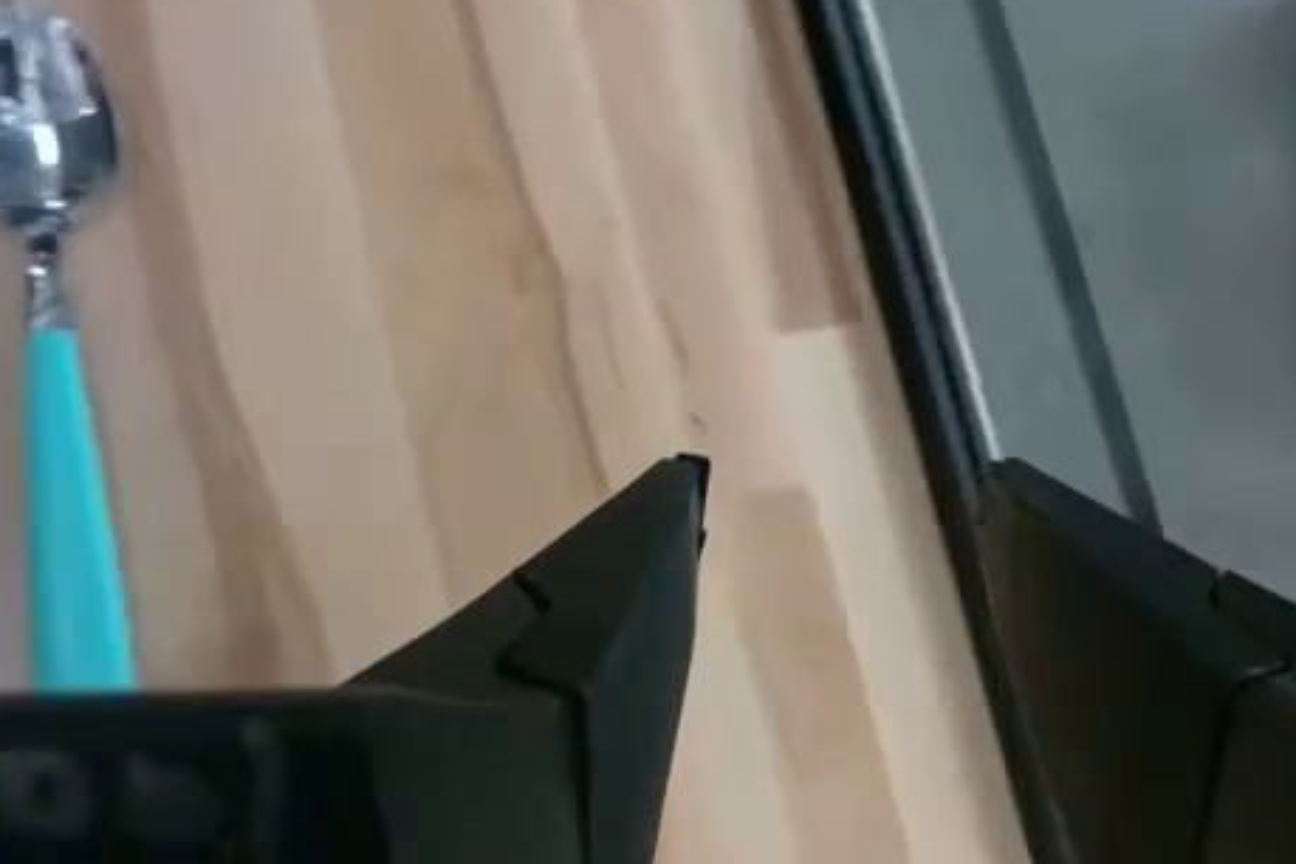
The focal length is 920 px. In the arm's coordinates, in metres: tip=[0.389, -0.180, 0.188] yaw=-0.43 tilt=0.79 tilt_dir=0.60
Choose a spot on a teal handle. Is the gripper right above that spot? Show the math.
Teal handle: at (74, 552)
Where the gripper would land: (506, 579)
Offset right in the picture: about -0.107 m
Offset up in the picture: about 0.003 m
Picture right, in the arm's axes = (cos(yaw), sin(yaw)) = (cos(-0.43), sin(-0.43)) = (0.909, -0.417)
Picture up, in the arm's axes = (-sin(yaw), cos(yaw)) = (0.417, 0.909)
Move = offset right * picture right + offset up * picture up = -0.107 * (0.909, -0.417) + 0.003 * (0.417, 0.909) = (-0.096, 0.047) m
Goal = tip + move = (0.389, -0.180) + (-0.096, 0.047) = (0.293, -0.133) m
Length of the move = sqrt((-0.096)^2 + 0.047^2) = 0.107 m
Lined up (within 0.02 m)? 0.107 >= 0.02, so no
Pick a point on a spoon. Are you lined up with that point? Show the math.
Spoon: at (24, 131)
Where the gripper would land: (506, 579)
Offset right in the picture: about -0.134 m
Offset up in the picture: about 0.103 m
Picture right, in the arm's axes = (cos(yaw), sin(yaw)) = (cos(-0.43), sin(-0.43)) = (0.909, -0.417)
Picture up, in the arm's axes = (-sin(yaw), cos(yaw)) = (0.417, 0.909)
Move = offset right * picture right + offset up * picture up = -0.134 * (0.909, -0.417) + 0.103 * (0.417, 0.909) = (-0.079, 0.150) m
Goal = tip + move = (0.389, -0.180) + (-0.079, 0.150) = (0.310, -0.030) m
Length of the move = sqrt((-0.079)^2 + 0.150^2) = 0.170 m
Lined up (within 0.02 m)? 0.170 >= 0.02, so no
